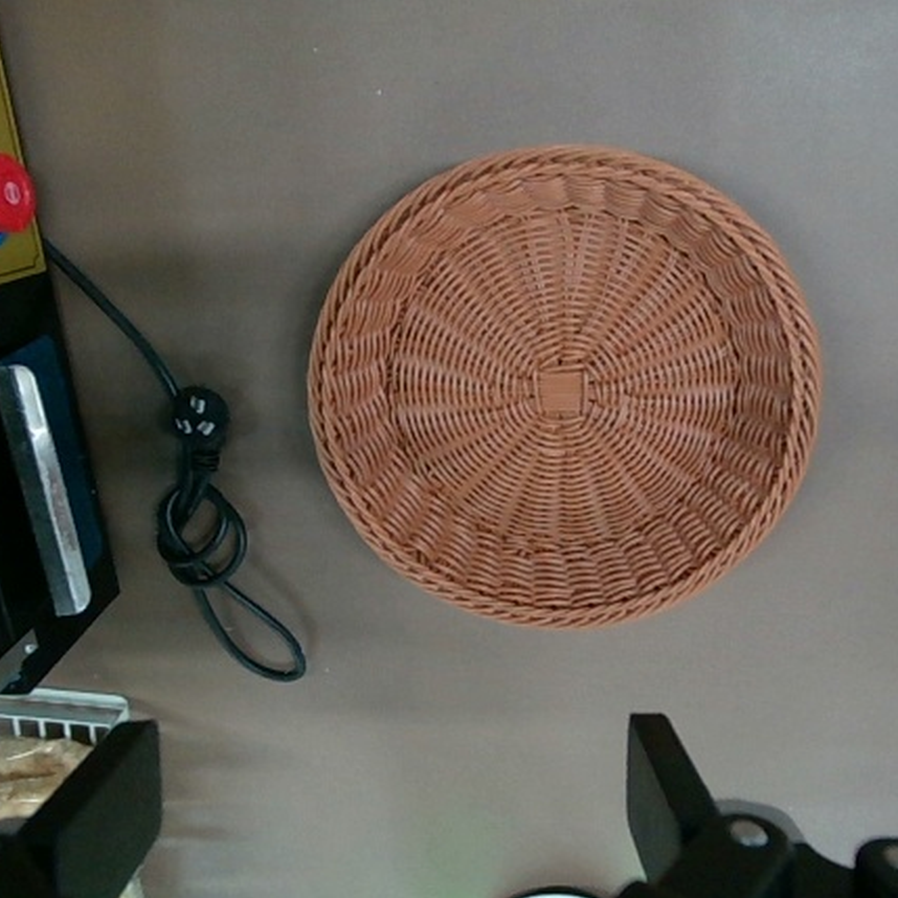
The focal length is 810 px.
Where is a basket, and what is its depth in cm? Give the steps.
Pixel: (568, 356)
Edge pixels: (310, 387), (819, 387)
Span in the image = 819 - 310 = 509 px
Physical span: about 29.3 cm
Distance from the camera = focal length * physical span / span in the image = 810 * 29.3 / 509 = 46.6 cm
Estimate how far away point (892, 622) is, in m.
0.57
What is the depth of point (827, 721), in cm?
60.2
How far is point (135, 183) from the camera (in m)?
0.49
